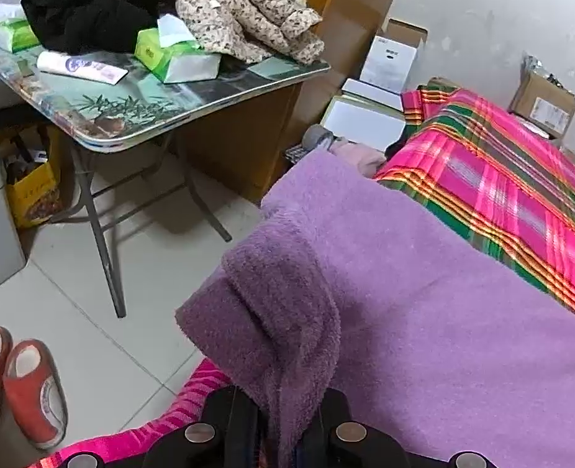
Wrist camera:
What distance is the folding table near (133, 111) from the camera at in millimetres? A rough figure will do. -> 460 millimeters
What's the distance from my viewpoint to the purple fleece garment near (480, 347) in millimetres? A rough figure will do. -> 140 millimeters
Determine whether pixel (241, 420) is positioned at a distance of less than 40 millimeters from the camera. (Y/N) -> N
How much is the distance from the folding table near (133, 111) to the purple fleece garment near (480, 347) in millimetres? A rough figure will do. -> 476 millimeters
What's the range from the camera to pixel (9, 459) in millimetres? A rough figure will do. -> 533 millimeters
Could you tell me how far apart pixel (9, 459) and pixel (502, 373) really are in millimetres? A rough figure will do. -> 878 millimeters
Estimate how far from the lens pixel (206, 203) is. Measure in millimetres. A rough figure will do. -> 1203 millimeters
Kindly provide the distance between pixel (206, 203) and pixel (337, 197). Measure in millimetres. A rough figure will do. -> 1067 millimeters
